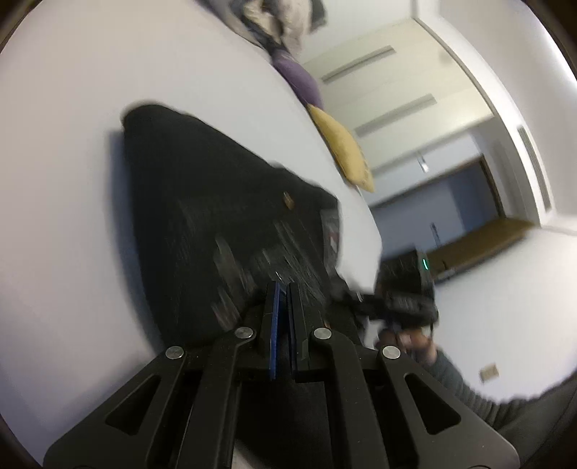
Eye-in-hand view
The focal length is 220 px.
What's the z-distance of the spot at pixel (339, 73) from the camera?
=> Roughly 279.8 centimetres.
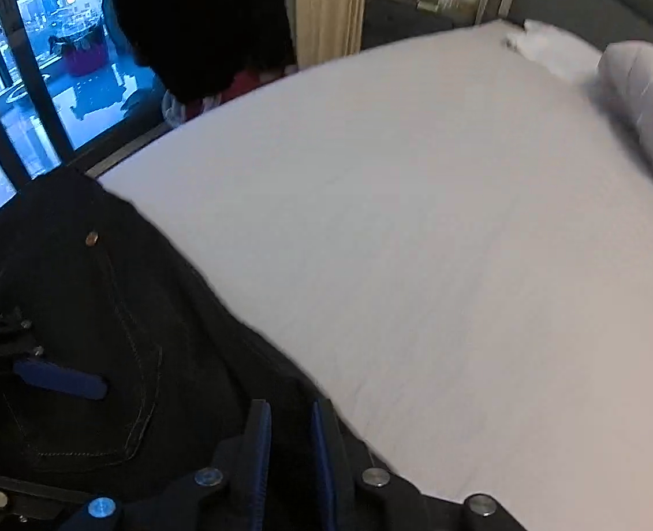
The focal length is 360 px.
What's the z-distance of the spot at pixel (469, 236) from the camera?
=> Roughly 28.7 centimetres.
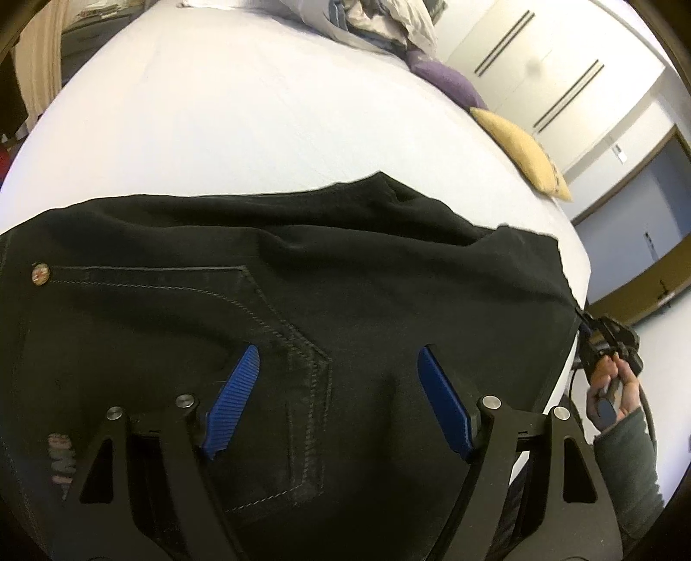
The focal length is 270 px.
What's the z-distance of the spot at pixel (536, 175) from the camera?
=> Roughly 75.1 centimetres.
